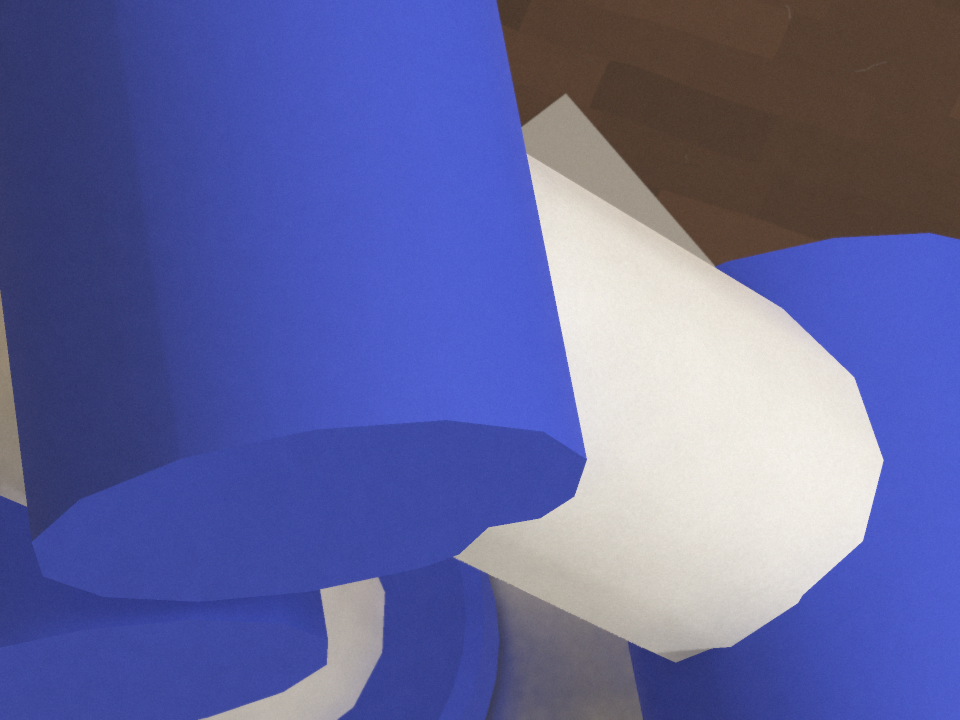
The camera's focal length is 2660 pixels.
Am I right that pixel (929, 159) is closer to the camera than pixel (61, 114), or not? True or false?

False

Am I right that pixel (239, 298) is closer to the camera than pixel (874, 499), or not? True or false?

True

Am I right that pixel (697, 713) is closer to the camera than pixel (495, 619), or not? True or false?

True

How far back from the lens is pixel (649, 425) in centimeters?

It's about 44.0 cm away.

